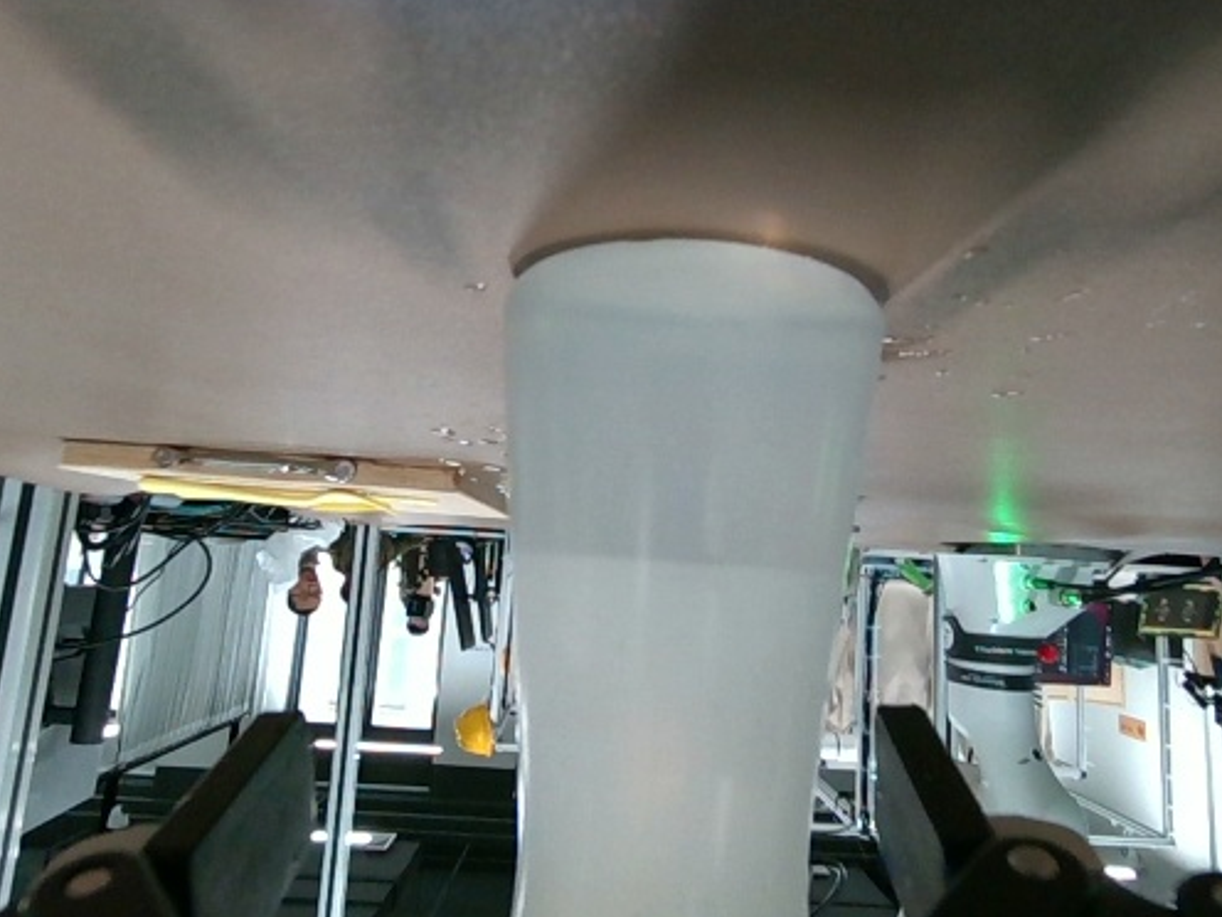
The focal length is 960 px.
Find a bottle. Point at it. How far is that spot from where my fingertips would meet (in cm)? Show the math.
Where the fingertips would meet: pixel (595, 718), depth ≈ 16.4 cm
Bottle: pixel (691, 592), depth ≈ 14.3 cm
Ahead = object depth - fingertip depth = 14.3 - 16.4 = -2.1 cm
Right of the fingertips ≈ 1.6 cm
Down from the fingertips ≈ -2.7 cm
Distance = sqrt(ahead^2 + right^2 + down^2) = sqrt((-2.1)^2 + 1.6^2 + (-2.7)^2) = 3.8 cm
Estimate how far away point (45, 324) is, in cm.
24.9
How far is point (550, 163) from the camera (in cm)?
12.8
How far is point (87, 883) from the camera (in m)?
0.102
